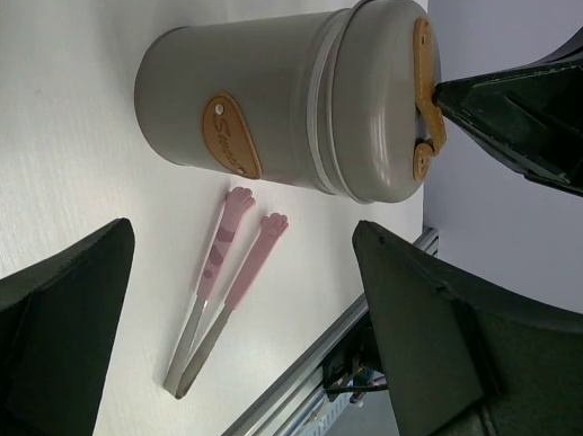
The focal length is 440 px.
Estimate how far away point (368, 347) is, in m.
0.603
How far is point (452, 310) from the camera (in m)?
0.080
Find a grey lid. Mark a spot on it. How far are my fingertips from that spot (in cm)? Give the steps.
Where the fingertips would meet: at (246, 230), depth ≈ 14.9 cm
Grey lid: at (374, 113), depth ≈ 20.0 cm
Forward = object depth − fingertip depth = 20.0 − 14.9 = 5.1 cm
Right of the fingertips ≈ 5.8 cm
Down from the fingertips ≈ -4.7 cm
Straight-line distance = √(forward² + right² + down²) = √(5.1² + 5.8² + (-4.7)²) = 9.0 cm
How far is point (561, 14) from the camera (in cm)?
62.4
